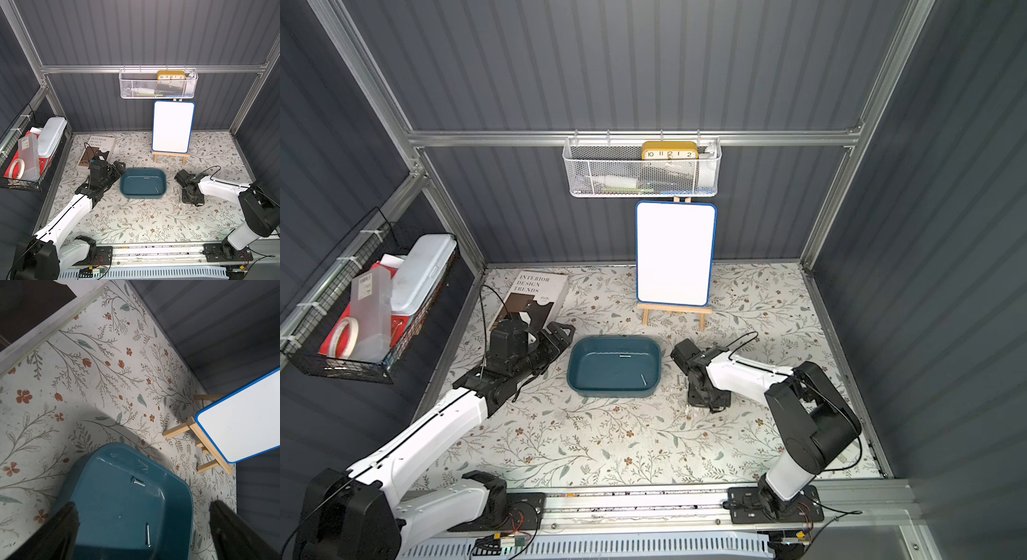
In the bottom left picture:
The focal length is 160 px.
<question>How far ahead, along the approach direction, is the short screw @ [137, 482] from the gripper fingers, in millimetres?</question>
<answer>147 millimetres</answer>
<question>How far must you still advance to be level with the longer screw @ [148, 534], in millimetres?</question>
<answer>106 millimetres</answer>
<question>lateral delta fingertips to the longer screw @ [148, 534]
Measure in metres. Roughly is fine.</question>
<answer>Right 0.01 metres</answer>
